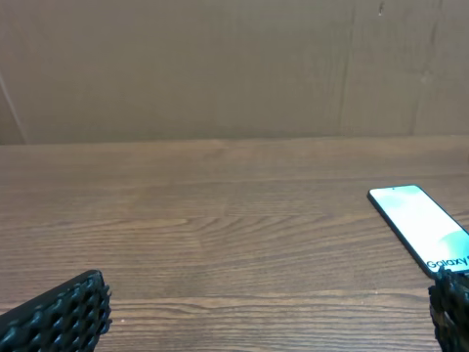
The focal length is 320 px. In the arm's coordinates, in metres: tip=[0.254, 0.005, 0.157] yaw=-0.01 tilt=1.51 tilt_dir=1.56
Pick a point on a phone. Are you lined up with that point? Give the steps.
Phone: pixel (437, 240)
Where the gripper would land if lowered vertically: below the image
Error right in the image ~ 0.195 m
Error up in the image ~ 0.202 m
Image right, in the arm's axes = (cos(yaw), sin(yaw)) = (cos(-0.01), sin(-0.01)) = (1.000, -0.010)
Image up, in the arm's axes = (-sin(yaw), cos(yaw)) = (0.010, 1.000)
Move = error right * image right + error up * image up = 0.195 * (1.000, -0.010) + 0.202 * (0.010, 1.000) = (0.197, 0.200) m
Goal = tip + move = (0.254, 0.005) + (0.197, 0.200) = (0.451, 0.205) m
Length of the move = sqrt(0.197**2 + 0.200**2) = 0.281 m
Lined up (within 0.02 m)? 0.281 >= 0.02, so no
